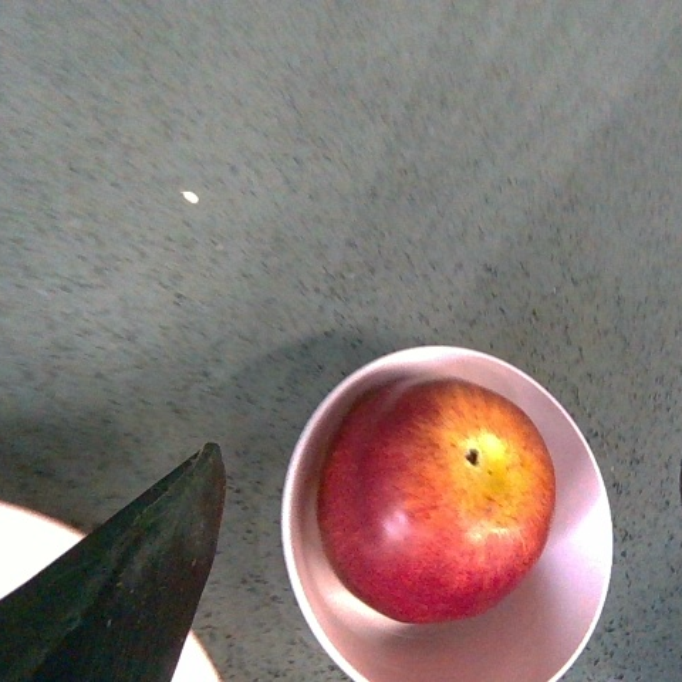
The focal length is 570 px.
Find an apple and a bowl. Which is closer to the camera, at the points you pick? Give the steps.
Apple: pixel (435, 493), depth ≈ 15.2 cm
Bowl: pixel (530, 638), depth ≈ 18.9 cm
Depths: 15.2 < 18.9
Closer: apple
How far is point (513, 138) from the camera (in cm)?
32.8
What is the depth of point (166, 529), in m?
0.080
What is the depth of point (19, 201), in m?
0.228
